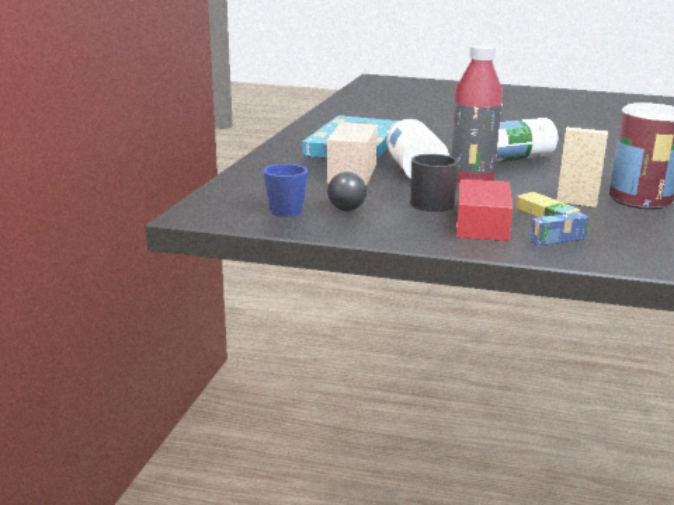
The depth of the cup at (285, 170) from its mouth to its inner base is 42 millimetres.
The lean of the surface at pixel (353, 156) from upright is 0 deg.
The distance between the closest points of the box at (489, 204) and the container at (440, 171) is 6 millimetres.
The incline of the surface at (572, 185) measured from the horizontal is 90 deg.
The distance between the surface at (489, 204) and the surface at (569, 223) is 84 millimetres.
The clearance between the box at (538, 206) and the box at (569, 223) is 24 millimetres.
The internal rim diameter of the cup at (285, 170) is 40 millimetres.
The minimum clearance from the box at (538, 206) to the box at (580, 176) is 32 millimetres.
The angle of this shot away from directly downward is 67 deg.
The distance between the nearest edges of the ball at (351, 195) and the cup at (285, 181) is 24 millimetres.
